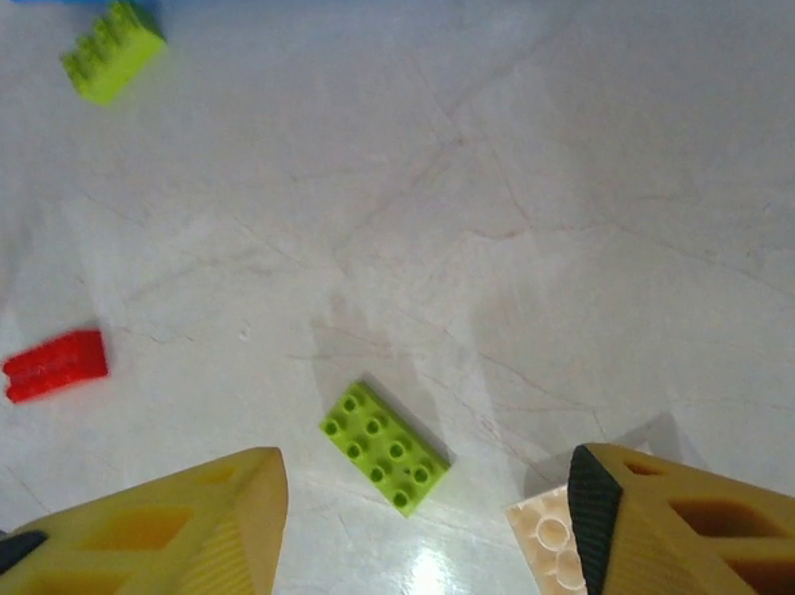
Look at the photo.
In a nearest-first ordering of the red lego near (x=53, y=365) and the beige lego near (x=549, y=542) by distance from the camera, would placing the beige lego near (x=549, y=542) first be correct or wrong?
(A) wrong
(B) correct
B

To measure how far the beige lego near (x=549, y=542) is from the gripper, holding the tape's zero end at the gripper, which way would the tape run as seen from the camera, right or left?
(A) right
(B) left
A

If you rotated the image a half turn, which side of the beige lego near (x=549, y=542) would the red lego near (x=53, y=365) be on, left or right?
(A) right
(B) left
A

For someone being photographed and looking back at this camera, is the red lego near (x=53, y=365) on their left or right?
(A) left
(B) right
B

